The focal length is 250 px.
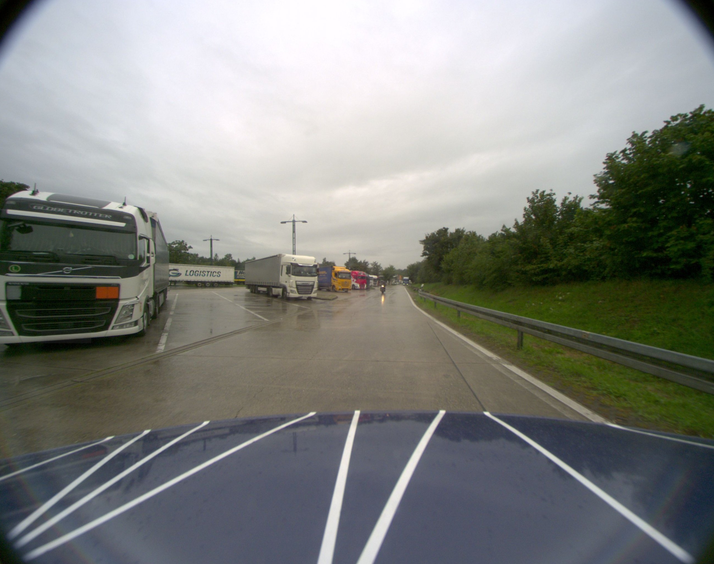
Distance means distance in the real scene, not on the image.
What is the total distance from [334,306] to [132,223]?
12.3 m

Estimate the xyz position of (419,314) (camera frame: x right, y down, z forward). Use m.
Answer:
(2.96, 1.54, 11.80)

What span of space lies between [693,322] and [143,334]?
13.4 metres

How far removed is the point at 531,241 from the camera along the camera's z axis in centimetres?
1078

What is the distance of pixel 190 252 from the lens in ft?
161

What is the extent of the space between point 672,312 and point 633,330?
825mm

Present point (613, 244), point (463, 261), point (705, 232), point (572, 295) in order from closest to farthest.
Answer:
point (705, 232) < point (613, 244) < point (572, 295) < point (463, 261)

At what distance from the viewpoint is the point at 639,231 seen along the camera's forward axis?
23.3 feet

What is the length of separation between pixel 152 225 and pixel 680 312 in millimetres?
14836

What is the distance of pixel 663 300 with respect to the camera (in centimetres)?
611

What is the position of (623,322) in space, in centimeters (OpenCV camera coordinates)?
(665, 102, 624)

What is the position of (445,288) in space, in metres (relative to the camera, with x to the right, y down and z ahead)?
(10.85, 0.80, 30.61)

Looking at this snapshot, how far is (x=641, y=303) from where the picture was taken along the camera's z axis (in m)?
6.51

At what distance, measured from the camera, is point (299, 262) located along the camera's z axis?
67.8ft

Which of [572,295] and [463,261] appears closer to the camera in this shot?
[572,295]

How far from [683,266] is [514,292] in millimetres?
7325

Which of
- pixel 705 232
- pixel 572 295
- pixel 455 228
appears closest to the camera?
pixel 705 232

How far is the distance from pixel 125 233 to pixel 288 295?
1477 cm

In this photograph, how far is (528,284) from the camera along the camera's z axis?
12.7m

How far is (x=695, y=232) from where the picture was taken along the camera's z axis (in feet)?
18.9

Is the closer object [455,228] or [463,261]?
[463,261]

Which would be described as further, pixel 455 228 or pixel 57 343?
pixel 455 228

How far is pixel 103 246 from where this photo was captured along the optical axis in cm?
629
